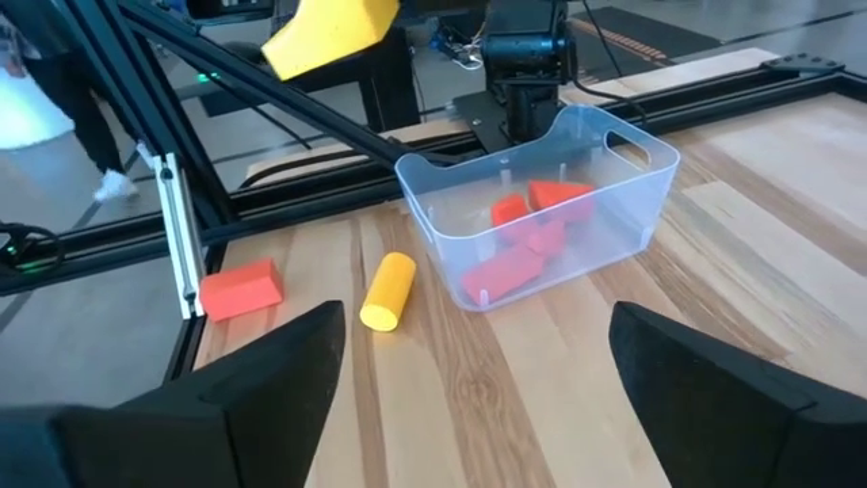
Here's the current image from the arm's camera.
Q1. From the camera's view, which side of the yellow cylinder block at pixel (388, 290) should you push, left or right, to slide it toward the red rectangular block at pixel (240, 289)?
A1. right

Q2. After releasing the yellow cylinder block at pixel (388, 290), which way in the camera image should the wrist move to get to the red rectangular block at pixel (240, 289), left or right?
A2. left

